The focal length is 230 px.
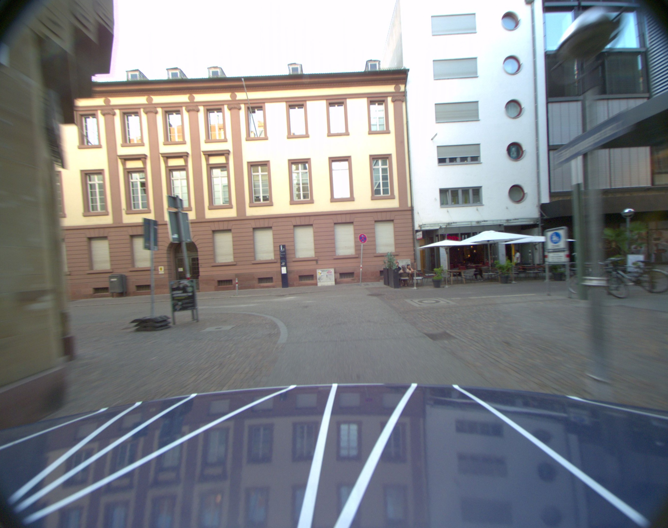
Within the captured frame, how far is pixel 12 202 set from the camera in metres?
2.37

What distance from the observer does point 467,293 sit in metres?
10.3

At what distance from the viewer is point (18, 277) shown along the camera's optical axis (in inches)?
93.4

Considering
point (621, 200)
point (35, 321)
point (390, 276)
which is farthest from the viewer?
point (621, 200)

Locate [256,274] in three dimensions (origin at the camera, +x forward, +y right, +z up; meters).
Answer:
(15.55, -5.21, -0.54)

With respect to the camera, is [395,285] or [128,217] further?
[128,217]

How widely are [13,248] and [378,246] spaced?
14905 mm

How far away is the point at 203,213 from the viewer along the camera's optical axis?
1543cm

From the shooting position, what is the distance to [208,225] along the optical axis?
608 inches

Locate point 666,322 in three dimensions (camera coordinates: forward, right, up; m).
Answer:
(4.76, 6.72, -1.14)

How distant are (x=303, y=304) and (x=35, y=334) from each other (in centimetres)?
757

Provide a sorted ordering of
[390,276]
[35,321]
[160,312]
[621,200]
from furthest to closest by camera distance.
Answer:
[621,200]
[390,276]
[160,312]
[35,321]

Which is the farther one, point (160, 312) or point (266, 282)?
point (266, 282)

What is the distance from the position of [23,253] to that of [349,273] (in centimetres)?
1384

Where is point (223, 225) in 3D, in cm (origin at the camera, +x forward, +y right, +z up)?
(1542, -736, 267)

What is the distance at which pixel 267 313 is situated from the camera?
8.22 metres

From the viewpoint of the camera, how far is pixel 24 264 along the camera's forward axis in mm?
2439

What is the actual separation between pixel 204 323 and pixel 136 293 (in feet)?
40.3

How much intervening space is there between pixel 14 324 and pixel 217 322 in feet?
17.1

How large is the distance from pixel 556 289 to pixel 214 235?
1873 centimetres

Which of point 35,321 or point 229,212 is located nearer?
point 35,321

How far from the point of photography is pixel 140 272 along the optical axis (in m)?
15.5

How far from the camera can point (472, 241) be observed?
43.7 feet
